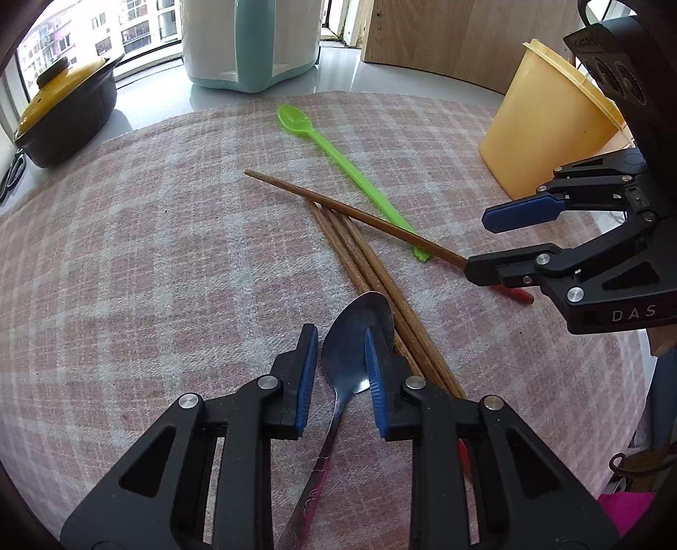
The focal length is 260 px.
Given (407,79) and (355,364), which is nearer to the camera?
(355,364)

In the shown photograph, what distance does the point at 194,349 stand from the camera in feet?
0.370

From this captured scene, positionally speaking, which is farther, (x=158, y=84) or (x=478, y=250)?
(x=158, y=84)

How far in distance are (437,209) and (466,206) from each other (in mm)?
29

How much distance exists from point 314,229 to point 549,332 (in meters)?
0.191

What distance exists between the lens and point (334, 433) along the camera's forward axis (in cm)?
10.7

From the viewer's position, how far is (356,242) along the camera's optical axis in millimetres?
152

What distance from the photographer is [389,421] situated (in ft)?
0.211

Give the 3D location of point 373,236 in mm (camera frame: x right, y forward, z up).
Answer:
(20, 157, 19)

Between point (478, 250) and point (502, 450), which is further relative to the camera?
point (478, 250)

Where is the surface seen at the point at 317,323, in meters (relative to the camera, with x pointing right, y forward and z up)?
(-0.011, 0.130, -0.028)

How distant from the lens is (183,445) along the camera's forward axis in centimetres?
4.6

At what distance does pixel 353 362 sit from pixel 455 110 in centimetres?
31.7

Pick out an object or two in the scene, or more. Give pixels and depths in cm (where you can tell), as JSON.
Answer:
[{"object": "metal spoon", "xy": [355, 338], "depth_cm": 11.8}, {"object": "pink checked cloth", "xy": [148, 262], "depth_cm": 12.7}, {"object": "yellow lid", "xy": [50, 93]}, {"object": "white-and-teal appliance", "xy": [254, 42]}, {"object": "yellow container", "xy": [545, 127]}]

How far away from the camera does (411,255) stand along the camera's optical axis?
156 millimetres

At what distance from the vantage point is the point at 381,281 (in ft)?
0.467

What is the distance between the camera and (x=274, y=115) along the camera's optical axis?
0.649 ft

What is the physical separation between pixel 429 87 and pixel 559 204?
0.937ft
